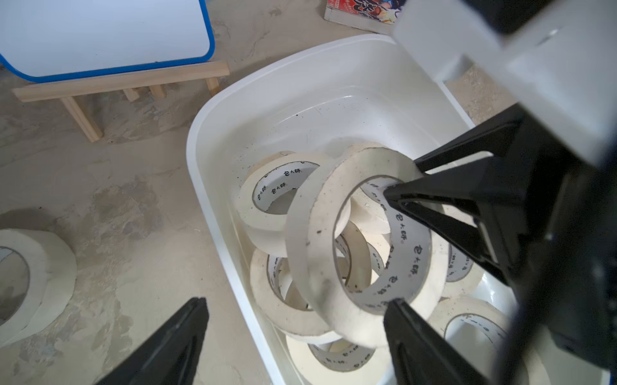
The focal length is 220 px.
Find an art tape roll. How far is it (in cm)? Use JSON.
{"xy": [414, 278], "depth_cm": 15.2}
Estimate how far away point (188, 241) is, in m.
0.283
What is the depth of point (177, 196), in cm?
29.4
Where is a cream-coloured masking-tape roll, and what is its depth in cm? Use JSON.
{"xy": [279, 177], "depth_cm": 24.5}
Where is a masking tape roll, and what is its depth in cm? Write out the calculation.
Location: (358, 365)
Endpoints: (292, 359), (386, 370)
Size in the image = sqrt((386 - 292)^2 + (370 - 359)^2) = 95 px
True size ≈ 9.0 cm
Depth = focal length * true size / size in the image = 220 * 9.0 / 95 = 20.8 cm
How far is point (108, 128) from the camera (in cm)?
30.5
